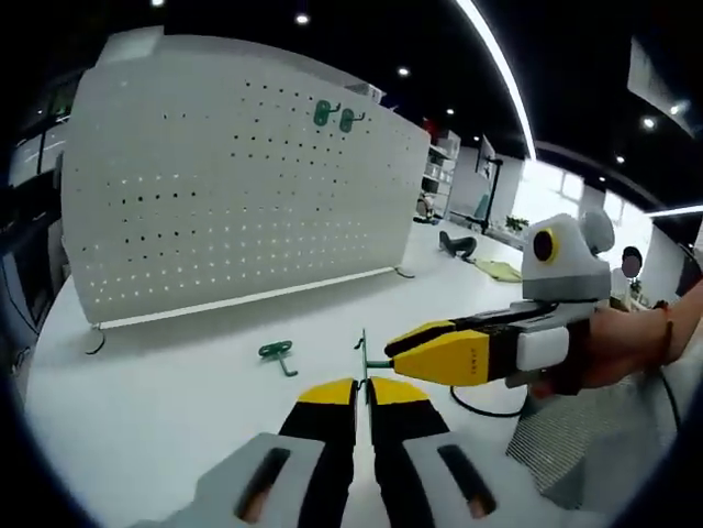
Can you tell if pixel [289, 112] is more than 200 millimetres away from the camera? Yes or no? Yes
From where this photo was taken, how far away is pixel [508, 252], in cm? Estimated at 130.8 centimetres.
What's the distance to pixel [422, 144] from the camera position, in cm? Maybe 49.4 centimetres.
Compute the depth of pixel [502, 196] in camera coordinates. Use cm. That's 435.7 centimetres.
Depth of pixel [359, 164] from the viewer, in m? Maybe 0.401 metres.
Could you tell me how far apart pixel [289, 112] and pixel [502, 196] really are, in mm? Looks like 5502 millimetres.
